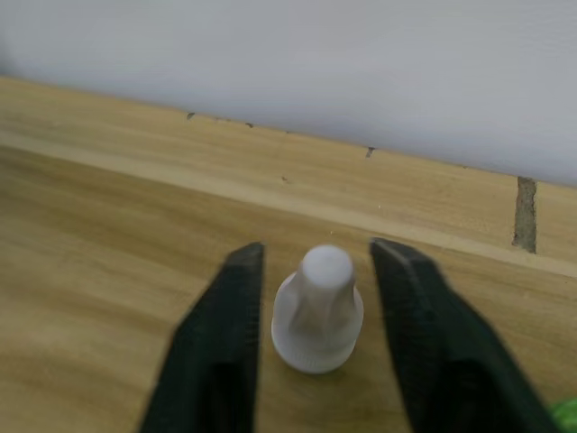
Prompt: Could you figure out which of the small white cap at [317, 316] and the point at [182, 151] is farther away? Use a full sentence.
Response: Out of the small white cap at [317, 316] and the point at [182, 151], the one further from the camera is the point at [182, 151].

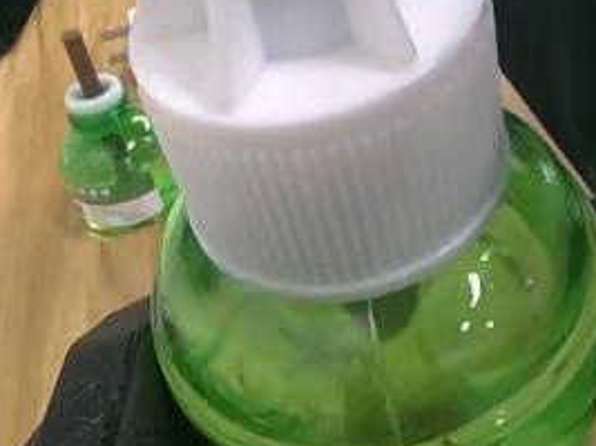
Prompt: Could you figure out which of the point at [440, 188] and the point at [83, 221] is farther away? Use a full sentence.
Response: Out of the point at [440, 188] and the point at [83, 221], the one further from the camera is the point at [83, 221].

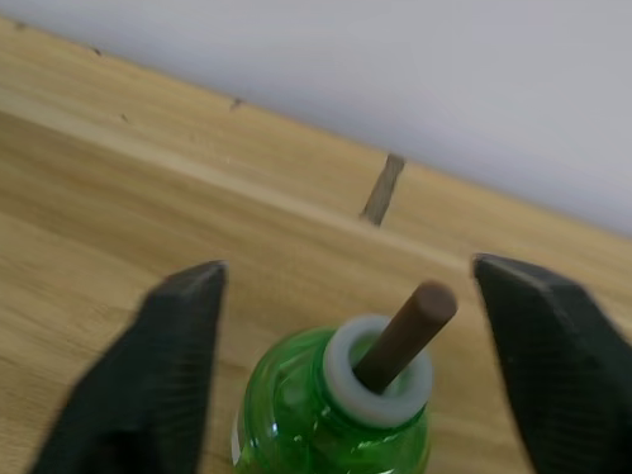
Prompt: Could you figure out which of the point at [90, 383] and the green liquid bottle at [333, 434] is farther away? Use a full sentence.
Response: Out of the point at [90, 383] and the green liquid bottle at [333, 434], the one further from the camera is the green liquid bottle at [333, 434].

